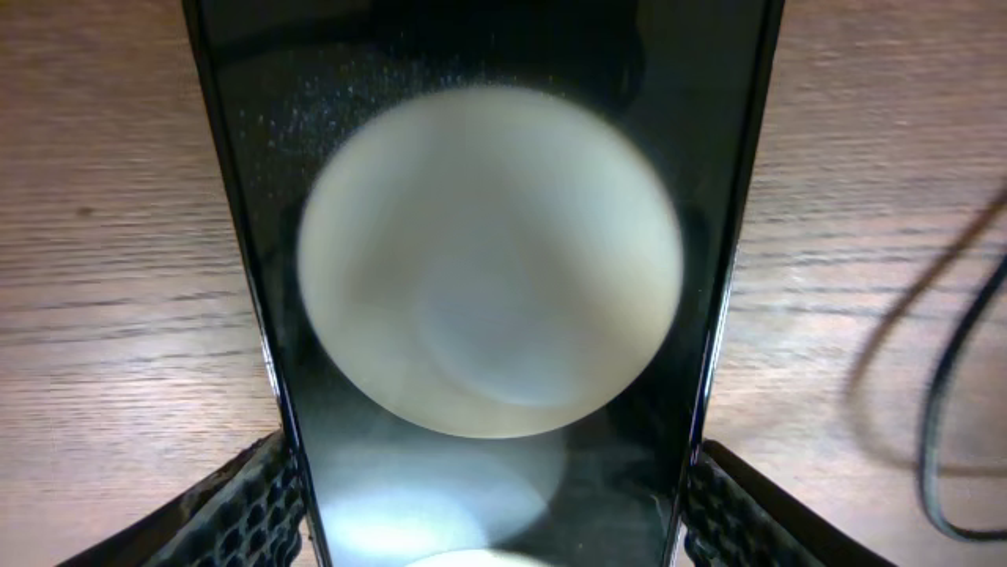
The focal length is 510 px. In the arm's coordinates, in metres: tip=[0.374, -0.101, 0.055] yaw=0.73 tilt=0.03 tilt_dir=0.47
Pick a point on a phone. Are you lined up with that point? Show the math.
Phone: pixel (560, 496)
Spot straight below the gripper: (499, 465)
Offset right in the picture ≈ 0.012 m
Offset up in the picture ≈ -0.006 m
Picture right, in the arm's axes = (cos(yaw), sin(yaw)) = (cos(0.73), sin(0.73)) = (0.745, 0.667)
Picture up, in the arm's axes = (-sin(yaw), cos(yaw)) = (-0.667, 0.745)
Move = offset right × picture right + offset up × picture up = 0.012 × (0.745, 0.667) + (-0.006) × (-0.667, 0.745) = (0.013, 0.004) m
Target = tip + move = (0.374, -0.101) + (0.013, 0.004) = (0.387, -0.097) m
Length of the move = √(0.013² + 0.004²) = 0.014 m
Lined up (within 0.02 m)? 0.014 < 0.02, so yes
